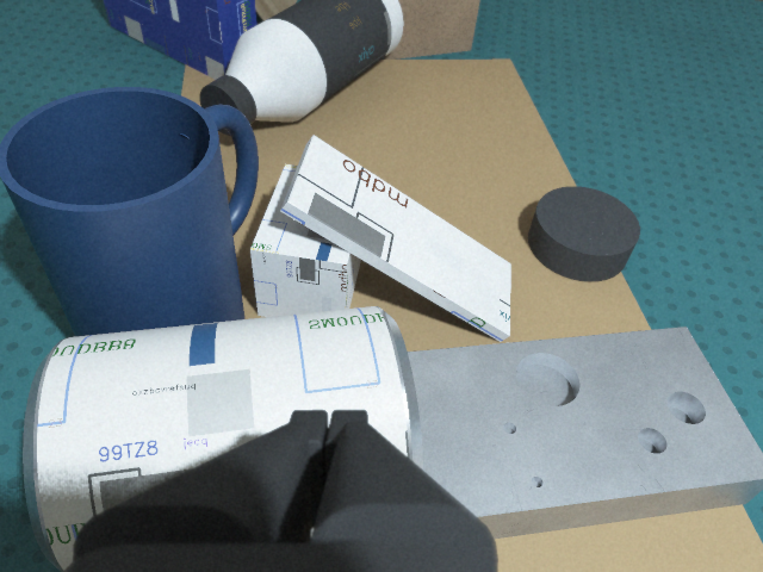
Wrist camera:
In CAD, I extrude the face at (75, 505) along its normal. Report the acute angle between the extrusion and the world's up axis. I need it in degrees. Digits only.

54

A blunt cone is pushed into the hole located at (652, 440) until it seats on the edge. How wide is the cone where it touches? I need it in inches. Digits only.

0.4

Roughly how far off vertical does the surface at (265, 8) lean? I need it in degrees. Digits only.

1

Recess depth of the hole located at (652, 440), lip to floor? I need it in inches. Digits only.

0.3

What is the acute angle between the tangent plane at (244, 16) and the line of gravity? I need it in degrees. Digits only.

0

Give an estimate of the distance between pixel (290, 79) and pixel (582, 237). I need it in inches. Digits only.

7.2

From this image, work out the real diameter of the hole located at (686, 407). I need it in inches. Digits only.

0.6

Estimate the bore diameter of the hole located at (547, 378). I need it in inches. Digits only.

1.0

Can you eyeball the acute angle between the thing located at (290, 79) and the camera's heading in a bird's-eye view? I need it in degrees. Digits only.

28

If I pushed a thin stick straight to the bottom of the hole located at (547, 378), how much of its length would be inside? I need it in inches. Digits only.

0.3

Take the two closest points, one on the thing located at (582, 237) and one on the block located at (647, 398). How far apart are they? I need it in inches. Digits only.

1.9

